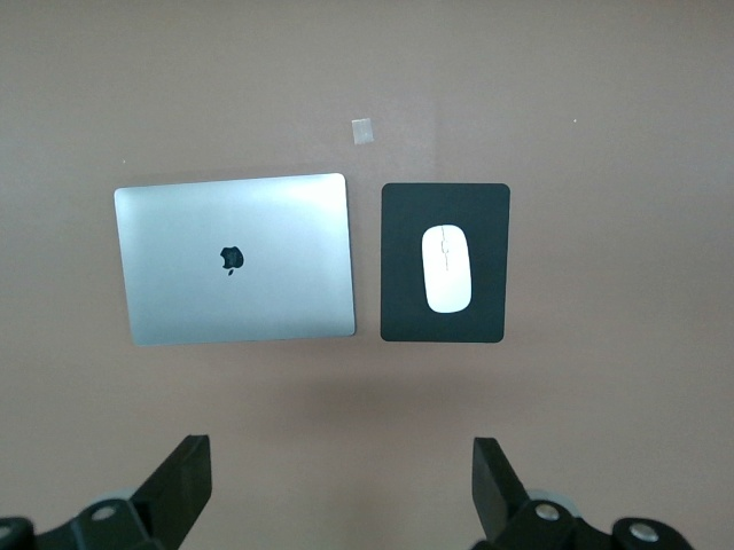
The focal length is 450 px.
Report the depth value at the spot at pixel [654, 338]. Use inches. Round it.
about 23in
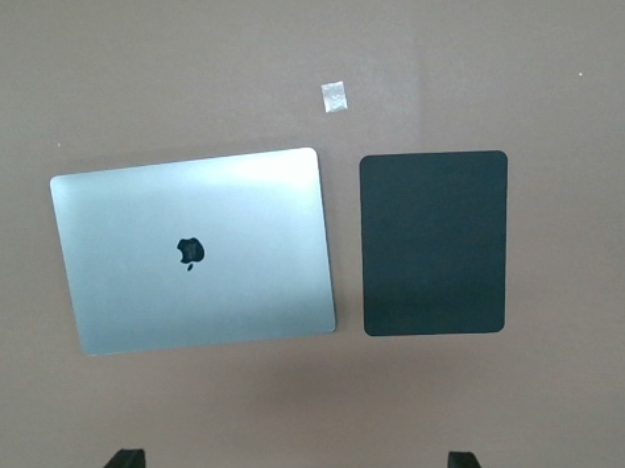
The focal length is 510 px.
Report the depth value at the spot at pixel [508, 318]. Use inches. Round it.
about 23in
